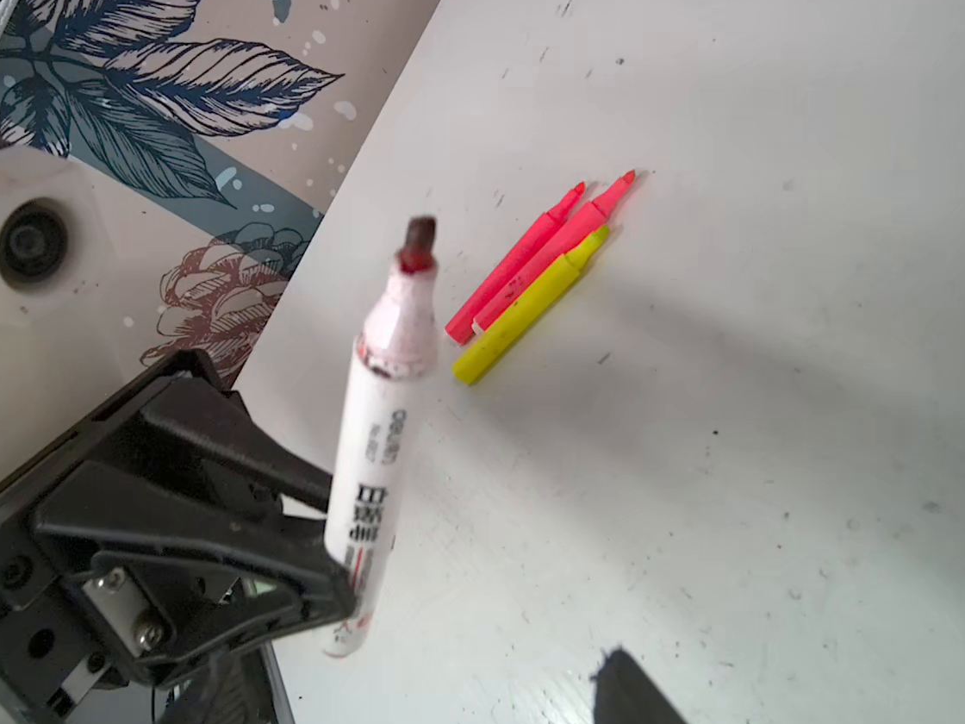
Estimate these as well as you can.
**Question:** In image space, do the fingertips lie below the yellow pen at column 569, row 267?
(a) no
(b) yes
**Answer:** (b)

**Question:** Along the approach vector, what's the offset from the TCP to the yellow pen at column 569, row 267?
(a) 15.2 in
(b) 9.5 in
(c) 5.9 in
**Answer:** (b)

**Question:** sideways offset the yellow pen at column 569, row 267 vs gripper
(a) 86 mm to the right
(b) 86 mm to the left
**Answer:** (a)

